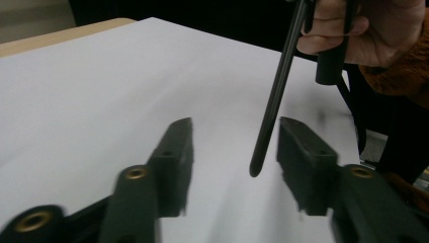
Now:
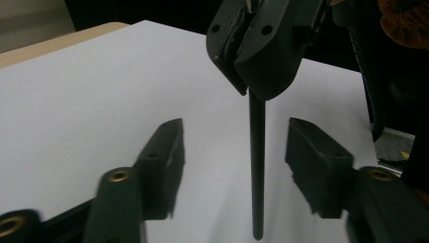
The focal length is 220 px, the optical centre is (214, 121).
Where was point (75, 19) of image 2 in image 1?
[77, 15]
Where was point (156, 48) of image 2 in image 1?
[163, 44]
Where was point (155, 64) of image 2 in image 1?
[163, 57]
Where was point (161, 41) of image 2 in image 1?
[168, 38]
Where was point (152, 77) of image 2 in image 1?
[161, 68]
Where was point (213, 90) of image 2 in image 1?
[216, 82]
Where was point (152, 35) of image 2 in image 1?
[159, 33]
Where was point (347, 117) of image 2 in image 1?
[331, 111]
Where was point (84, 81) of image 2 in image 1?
[101, 67]
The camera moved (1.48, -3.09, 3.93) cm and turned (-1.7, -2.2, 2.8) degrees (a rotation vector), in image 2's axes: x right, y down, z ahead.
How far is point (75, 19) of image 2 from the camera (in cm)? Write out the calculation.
Same point in image 1: (77, 15)
Lens distortion: small
Corrected for the turn = (77, 15) rotated by (1.7, 2.2, -2.8) degrees = (82, 16)
Shift in x = 82 - 75 = 7 px, too small to triangulate
Depth ~ 111.6 cm
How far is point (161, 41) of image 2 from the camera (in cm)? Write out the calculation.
Same point in image 1: (168, 38)
Lens distortion: small
Corrected for the turn = (168, 38) rotated by (1.7, 2.2, -2.8) degrees = (172, 33)
Shift in x = 172 - 161 = 11 px
Pixels from centre = 172 - 214 = -42 px
Depth = (focal length * move right - pixels from centre * move ahead) / shift = (220 * 1.48 - (-42) * 3.93) / 11 = (325.6 - (-165.06)) / 11 = 490.66 / 11 = 44.6 cm
